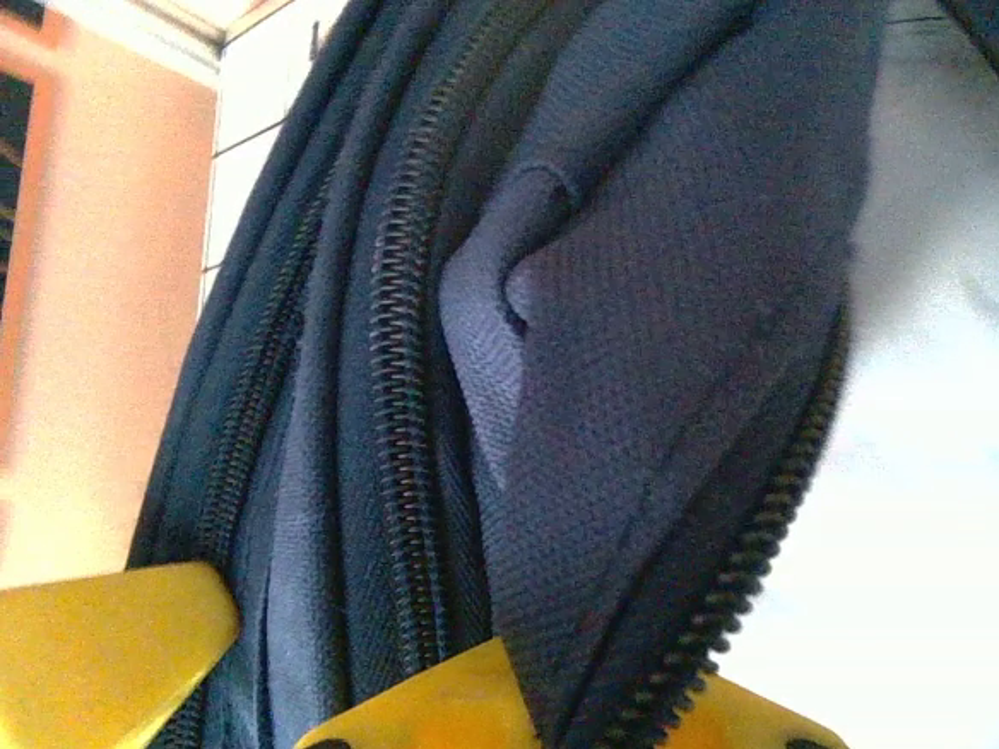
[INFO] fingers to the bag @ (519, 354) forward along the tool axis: 2.1 cm
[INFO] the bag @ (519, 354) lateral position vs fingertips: 0.6 cm left
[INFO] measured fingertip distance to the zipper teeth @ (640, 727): 2.7 cm
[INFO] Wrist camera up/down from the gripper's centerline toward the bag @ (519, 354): up
